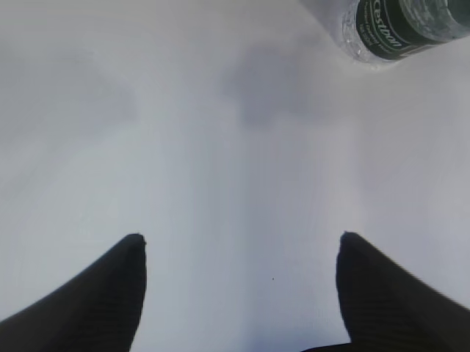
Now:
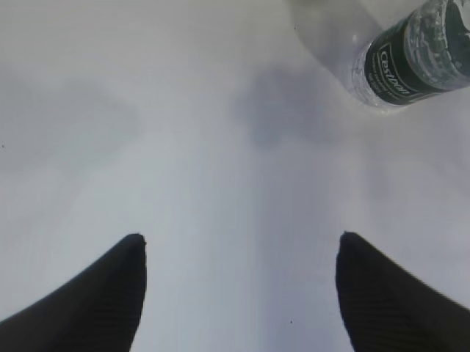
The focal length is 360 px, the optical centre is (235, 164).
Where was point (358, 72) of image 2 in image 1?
[350, 25]
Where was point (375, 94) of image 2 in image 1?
[366, 49]
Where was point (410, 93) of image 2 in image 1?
[402, 45]
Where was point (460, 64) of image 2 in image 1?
[455, 11]
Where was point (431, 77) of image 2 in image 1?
[425, 26]
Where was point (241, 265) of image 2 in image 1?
[224, 225]
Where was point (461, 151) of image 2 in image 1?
[452, 110]
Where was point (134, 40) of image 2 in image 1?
out of view
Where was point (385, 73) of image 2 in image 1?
[378, 23]
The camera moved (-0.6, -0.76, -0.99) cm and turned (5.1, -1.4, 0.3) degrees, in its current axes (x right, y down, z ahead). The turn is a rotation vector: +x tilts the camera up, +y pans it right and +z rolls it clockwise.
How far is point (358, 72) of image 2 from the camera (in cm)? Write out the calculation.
Same point in image 1: (350, 25)
Lens distortion: small
Without the rotation = (350, 25) rotated by (-5.1, 1.4, -0.3) degrees = (356, 59)
Shift in y = 59 − 72 = -13 px
Pixels from centre = 59 − 164 = -105 px
Depth = (focal length × move down − pixels from centre × move ahead) / shift = (360 × (-0.76) − (-105) × (-0.99)) / (-13) = (-273.6 − 103.95) / (-13) = -377.55 / (-13) = 29.0 cm
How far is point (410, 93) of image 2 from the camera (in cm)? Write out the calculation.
Same point in image 1: (402, 45)
Lens distortion: small
Without the rotation = (402, 45) rotated by (-5.1, 1.4, -0.3) degrees = (408, 78)
Shift in y = 78 − 93 = -15 px
Pixels from centre = 78 − 164 = -86 px
Depth = (focal length × move down − pixels from centre × move ahead) / shift = (360 × (-0.76) − (-86) × (-0.99)) / (-15) = (-273.6 − 85.14) / (-15) = -358.74 / (-15) = 23.9 cm
